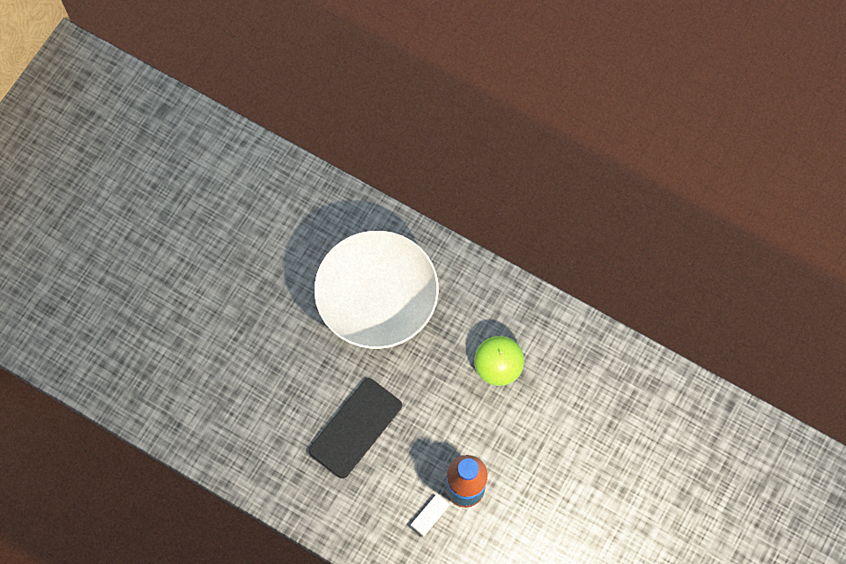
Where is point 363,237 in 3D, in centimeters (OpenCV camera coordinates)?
(-9.5, -7.1, 238.7)

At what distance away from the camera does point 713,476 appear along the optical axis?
231.9cm

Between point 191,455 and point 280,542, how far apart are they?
2.329 feet

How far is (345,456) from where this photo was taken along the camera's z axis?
7.613 feet

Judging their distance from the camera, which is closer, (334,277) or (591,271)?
(334,277)

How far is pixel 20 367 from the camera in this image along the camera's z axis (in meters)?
2.375

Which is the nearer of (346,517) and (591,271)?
(346,517)

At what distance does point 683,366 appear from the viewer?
237.6 centimetres

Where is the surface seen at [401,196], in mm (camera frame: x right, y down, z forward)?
(-47, -184, 3226)

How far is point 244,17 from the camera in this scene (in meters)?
3.365

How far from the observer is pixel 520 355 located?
2321 mm

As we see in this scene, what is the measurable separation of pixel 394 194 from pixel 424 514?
3.584 ft

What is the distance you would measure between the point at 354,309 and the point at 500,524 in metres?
0.416

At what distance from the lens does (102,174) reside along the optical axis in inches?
97.66

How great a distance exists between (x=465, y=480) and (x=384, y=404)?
0.229 metres

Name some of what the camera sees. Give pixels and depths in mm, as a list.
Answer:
- bottle [466,480]: 2181 mm
- bowl [376,289]: 2412 mm

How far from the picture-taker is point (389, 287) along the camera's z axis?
2.413 m
